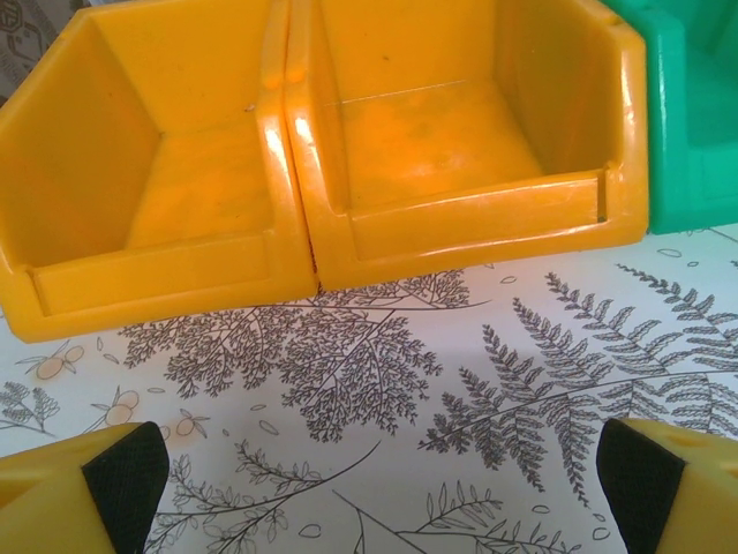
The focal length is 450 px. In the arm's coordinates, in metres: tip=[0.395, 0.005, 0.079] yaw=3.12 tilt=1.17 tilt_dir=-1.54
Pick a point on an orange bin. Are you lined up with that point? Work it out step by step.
Orange bin: at (467, 132)
Going straight down, the gripper lands at: (407, 516)
Error right in the image ≈ 0.046 m
Error up in the image ≈ 0.193 m
Image right, in the arm's axes = (cos(yaw), sin(yaw)) = (cos(3.12), sin(3.12)) = (-1.000, 0.022)
Image up, in the arm's axes = (-sin(yaw), cos(yaw)) = (-0.022, -1.000)
Move = error right * image right + error up * image up = 0.046 * (-1.000, 0.022) + 0.193 * (-0.022, -1.000) = (-0.050, -0.192) m
Target = tip + move = (0.395, 0.005) + (-0.050, -0.192) = (0.345, -0.187) m
Length of the move = sqrt((-0.050)^2 + (-0.192)^2) = 0.198 m
Lined up (within 0.02 m)? 0.198 >= 0.02, so no
